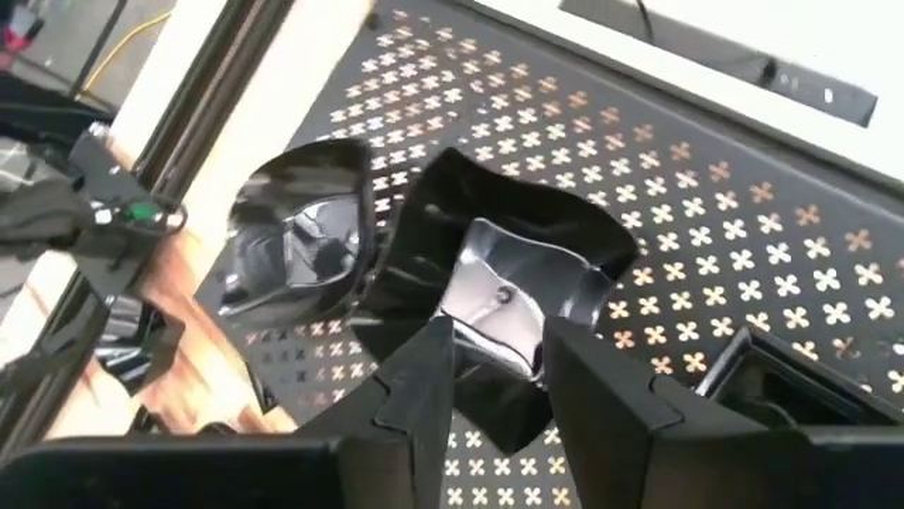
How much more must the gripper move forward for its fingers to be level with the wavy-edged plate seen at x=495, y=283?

It's 59 mm.

